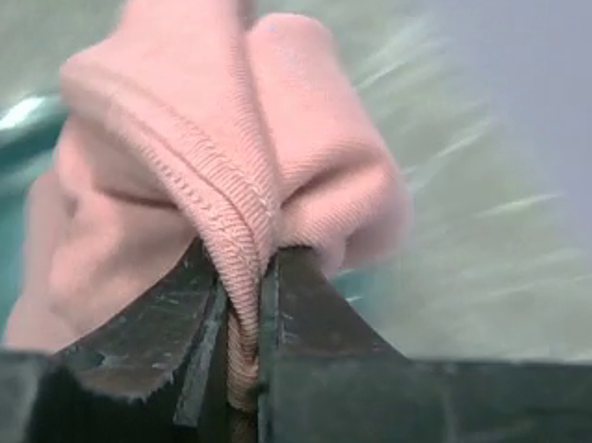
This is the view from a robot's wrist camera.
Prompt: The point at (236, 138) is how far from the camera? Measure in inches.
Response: 5.1

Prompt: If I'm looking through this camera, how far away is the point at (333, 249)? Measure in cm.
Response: 13.3

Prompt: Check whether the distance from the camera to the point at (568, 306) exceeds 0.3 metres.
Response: Yes.

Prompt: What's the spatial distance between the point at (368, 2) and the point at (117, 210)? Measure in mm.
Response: 636

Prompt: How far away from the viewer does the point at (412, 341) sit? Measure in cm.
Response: 64.0

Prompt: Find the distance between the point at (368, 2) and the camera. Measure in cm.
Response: 73.6

